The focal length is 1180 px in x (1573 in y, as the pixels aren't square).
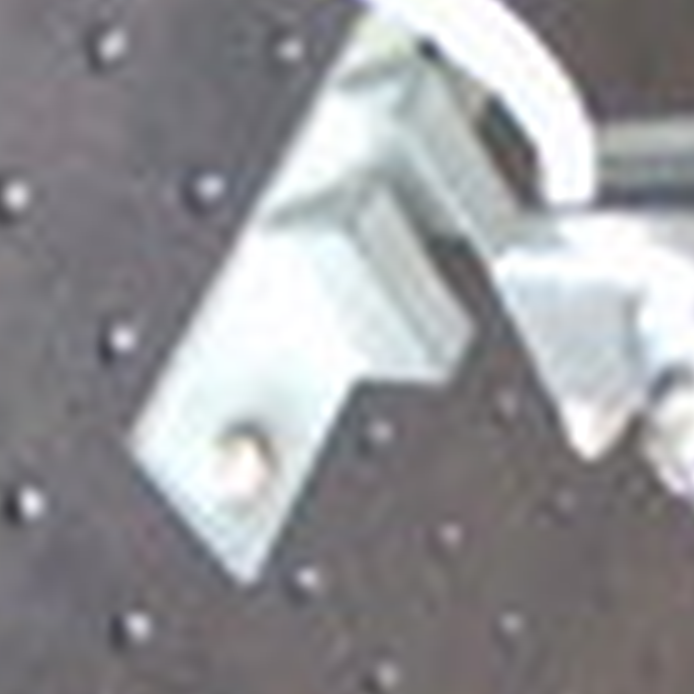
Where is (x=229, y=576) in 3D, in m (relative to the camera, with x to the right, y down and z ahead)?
(-0.020, 0.029, 0.198)

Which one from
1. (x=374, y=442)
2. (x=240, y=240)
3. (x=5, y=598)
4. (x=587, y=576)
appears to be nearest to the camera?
(x=5, y=598)

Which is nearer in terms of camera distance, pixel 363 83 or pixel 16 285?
pixel 16 285

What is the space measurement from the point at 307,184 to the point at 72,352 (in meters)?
0.049

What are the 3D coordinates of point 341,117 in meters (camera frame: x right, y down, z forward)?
(-0.001, -0.031, 0.208)

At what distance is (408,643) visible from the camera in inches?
8.84

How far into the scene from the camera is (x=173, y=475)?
0.188 meters

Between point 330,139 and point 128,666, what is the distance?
7.7cm

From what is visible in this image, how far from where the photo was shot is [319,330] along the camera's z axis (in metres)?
0.205

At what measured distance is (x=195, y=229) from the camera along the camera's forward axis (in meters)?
0.192

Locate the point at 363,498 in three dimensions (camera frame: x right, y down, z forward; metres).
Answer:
(0.003, 0.021, 0.216)

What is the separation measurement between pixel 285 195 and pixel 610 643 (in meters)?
0.119

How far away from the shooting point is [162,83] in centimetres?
18.7

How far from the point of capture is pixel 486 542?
23.7cm

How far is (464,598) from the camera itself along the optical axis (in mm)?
234

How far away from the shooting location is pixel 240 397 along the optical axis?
0.196 meters

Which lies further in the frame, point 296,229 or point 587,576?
point 587,576

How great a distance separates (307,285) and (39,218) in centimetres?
4.8

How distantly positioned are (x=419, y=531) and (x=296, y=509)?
3.0cm

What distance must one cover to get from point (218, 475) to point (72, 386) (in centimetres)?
2.6

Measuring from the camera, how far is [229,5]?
0.195 meters

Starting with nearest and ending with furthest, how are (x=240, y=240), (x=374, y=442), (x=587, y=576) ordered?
(x=240, y=240)
(x=374, y=442)
(x=587, y=576)

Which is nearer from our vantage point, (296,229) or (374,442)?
(296,229)
